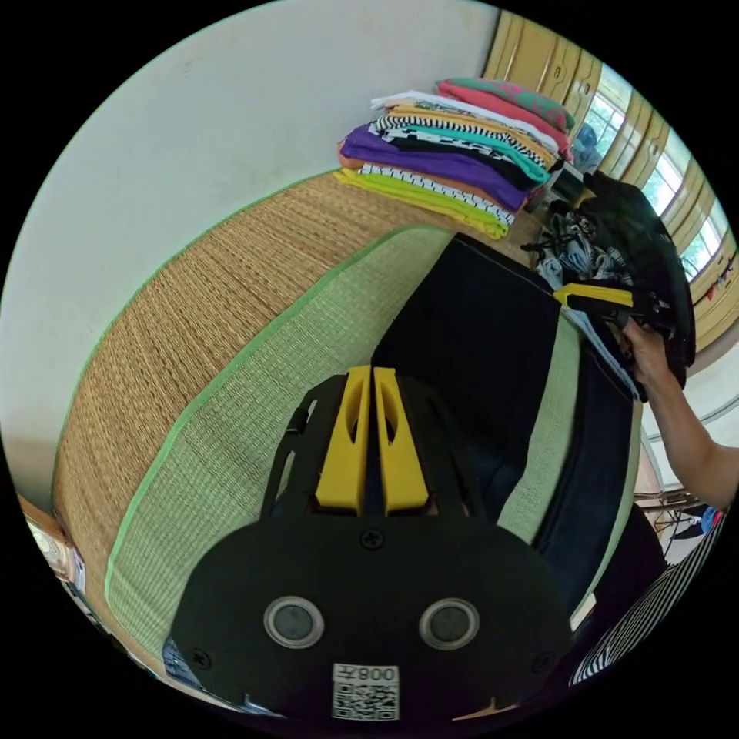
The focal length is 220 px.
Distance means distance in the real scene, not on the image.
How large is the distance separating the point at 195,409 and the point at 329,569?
0.20 m

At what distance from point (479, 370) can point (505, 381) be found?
3.3 cm

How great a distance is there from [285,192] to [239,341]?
1.025 feet

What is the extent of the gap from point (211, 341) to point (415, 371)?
0.681ft

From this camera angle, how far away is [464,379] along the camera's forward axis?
192mm

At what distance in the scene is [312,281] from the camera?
0.22 m

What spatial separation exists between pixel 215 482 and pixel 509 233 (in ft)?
1.89

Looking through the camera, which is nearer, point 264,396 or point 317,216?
point 264,396

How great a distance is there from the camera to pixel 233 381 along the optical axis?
0.573ft

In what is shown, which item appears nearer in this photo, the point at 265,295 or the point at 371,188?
the point at 265,295

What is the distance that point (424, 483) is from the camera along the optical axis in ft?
0.22

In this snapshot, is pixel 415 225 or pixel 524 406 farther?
pixel 415 225

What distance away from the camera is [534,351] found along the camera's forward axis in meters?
0.22

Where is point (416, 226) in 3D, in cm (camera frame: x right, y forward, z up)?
(6.3, 27.8, 22.6)

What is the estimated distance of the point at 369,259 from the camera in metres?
0.24

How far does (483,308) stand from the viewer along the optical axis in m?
0.23

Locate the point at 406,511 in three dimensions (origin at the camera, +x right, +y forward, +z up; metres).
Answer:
(0.010, 0.061, -0.043)

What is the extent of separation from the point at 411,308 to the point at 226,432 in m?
0.21

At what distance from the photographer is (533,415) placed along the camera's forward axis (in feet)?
0.63

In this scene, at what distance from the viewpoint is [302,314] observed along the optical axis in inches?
8.07

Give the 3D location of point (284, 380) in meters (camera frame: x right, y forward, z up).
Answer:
(-0.079, 0.181, -0.004)
